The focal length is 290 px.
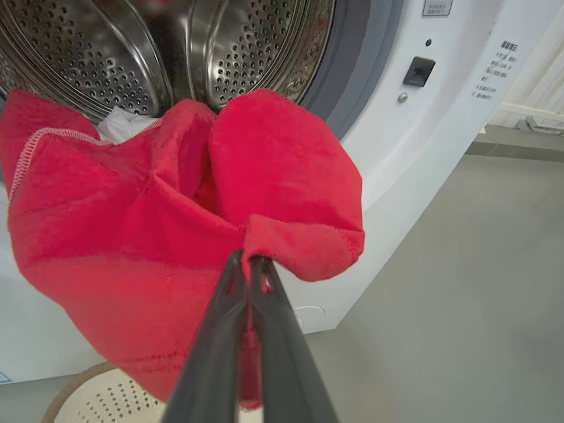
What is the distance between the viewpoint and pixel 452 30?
217mm

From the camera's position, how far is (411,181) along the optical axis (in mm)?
302

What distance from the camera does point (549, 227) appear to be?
99.7 centimetres

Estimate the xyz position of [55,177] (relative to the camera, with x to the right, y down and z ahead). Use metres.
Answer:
(-0.133, -0.020, 0.156)

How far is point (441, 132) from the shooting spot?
26.6 centimetres

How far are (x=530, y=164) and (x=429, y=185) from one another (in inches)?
54.93

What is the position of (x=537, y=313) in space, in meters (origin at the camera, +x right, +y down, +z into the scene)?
(0.601, 0.240, 0.717)

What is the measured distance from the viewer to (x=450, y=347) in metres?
0.596

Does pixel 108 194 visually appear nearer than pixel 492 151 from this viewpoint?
Yes

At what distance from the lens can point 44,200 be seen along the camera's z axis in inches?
5.89

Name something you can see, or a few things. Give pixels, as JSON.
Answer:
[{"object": "steel drum", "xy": [105, 52]}, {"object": "red clothes", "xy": [164, 235]}]

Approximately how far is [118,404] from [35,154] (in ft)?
1.114

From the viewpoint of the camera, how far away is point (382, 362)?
0.538 meters

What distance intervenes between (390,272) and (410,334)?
0.145 metres

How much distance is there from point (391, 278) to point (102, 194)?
65.7 centimetres

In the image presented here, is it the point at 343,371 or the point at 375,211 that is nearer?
the point at 375,211

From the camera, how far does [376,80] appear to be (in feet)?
0.736

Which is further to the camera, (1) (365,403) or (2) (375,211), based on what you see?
(1) (365,403)
